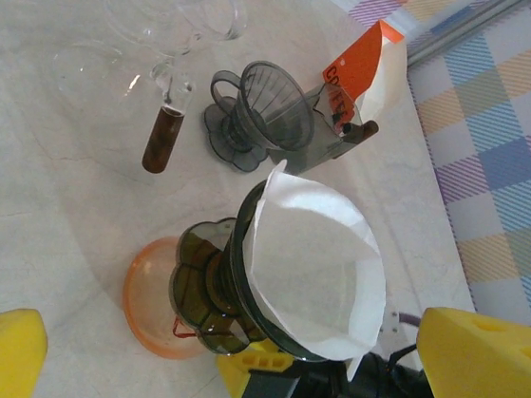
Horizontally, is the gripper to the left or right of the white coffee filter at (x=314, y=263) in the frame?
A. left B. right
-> A
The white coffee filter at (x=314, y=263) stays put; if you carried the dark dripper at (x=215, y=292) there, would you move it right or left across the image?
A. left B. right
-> B
